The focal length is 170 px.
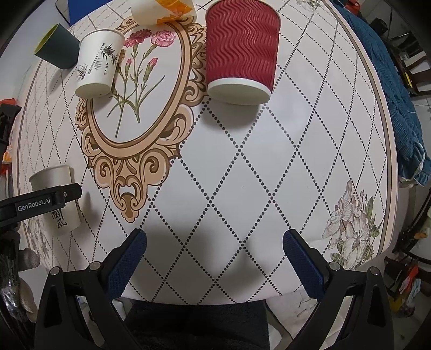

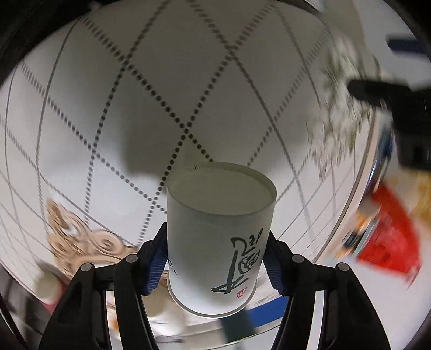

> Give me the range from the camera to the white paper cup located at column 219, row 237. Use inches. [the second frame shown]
2.5 inches
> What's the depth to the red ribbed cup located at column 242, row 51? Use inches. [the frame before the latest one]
4.2 inches
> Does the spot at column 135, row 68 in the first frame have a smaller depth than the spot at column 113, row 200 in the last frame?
nope
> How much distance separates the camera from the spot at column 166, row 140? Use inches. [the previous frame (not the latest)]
7.0 inches
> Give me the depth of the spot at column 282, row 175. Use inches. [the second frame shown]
5.4 inches
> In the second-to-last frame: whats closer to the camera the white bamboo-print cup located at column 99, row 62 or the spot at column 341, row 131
the white bamboo-print cup located at column 99, row 62
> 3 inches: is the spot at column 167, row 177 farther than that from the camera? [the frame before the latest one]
yep
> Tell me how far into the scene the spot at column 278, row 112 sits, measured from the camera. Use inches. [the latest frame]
4.1 inches
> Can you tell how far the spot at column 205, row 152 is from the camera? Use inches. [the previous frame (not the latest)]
7.0 inches
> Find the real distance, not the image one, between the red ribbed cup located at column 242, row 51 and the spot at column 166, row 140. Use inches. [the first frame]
4.9 inches
